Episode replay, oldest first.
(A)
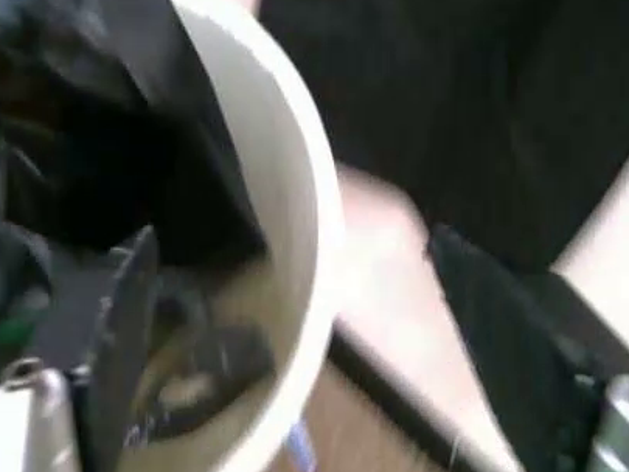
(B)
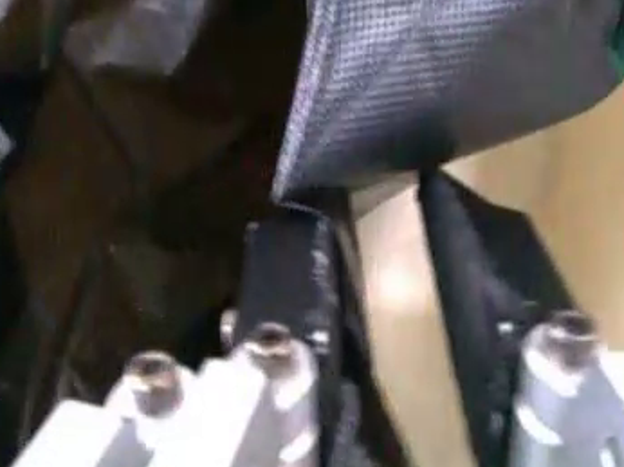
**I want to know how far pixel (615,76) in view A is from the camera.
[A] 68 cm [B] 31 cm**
B

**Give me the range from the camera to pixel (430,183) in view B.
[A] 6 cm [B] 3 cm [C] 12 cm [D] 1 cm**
C

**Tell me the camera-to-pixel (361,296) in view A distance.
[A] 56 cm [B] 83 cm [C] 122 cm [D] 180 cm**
A

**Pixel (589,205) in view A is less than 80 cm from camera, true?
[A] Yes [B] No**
A

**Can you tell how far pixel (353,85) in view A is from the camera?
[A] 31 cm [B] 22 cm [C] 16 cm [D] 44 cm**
D

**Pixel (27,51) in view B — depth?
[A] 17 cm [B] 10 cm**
A

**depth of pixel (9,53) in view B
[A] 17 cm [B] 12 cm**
A

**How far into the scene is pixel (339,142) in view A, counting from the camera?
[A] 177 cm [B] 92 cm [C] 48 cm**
C

